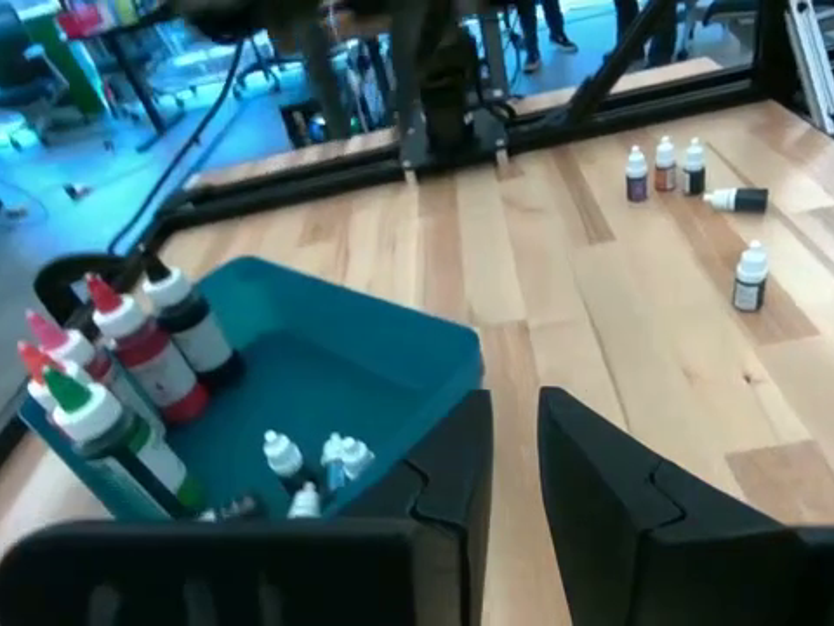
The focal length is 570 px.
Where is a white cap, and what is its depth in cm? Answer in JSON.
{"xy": [282, 452], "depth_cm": 31.1}
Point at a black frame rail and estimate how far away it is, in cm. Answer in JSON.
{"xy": [598, 112], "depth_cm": 66.2}
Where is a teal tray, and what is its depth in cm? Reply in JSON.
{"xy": [364, 367], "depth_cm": 41.5}
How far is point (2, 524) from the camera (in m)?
0.368
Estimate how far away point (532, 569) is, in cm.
27.3
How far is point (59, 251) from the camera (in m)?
3.007
